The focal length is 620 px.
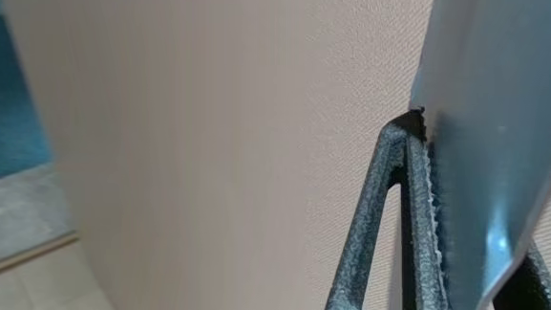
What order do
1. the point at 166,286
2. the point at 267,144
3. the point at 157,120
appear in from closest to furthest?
the point at 267,144, the point at 157,120, the point at 166,286

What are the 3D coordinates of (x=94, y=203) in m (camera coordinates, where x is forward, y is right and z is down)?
(0.866, -0.241, 0.065)

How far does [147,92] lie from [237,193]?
0.418 feet

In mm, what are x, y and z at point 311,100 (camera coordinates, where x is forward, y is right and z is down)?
(280, 17, -24)

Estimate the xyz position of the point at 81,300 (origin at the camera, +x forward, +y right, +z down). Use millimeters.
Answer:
(1133, -337, 257)

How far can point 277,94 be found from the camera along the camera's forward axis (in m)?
0.304

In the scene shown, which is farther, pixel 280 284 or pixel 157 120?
pixel 157 120

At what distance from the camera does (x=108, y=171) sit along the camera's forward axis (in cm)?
71.3

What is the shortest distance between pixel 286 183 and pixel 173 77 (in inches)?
5.07

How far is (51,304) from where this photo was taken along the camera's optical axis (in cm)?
112.7

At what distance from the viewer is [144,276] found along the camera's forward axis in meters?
0.768

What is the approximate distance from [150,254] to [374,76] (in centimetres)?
51.5

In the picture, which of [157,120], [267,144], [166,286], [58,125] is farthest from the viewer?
[58,125]

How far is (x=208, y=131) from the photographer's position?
40.2cm

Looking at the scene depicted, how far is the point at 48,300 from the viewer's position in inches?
44.47

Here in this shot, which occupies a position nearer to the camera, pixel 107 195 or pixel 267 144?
pixel 267 144

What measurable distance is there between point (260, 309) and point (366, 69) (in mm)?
265

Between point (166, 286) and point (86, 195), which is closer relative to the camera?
point (166, 286)

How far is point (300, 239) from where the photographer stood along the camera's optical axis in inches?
13.74

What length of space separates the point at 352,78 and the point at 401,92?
2.9 centimetres

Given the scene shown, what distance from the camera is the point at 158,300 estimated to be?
753 mm

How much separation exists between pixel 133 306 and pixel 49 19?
45.7 centimetres

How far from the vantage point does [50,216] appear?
1.238 meters
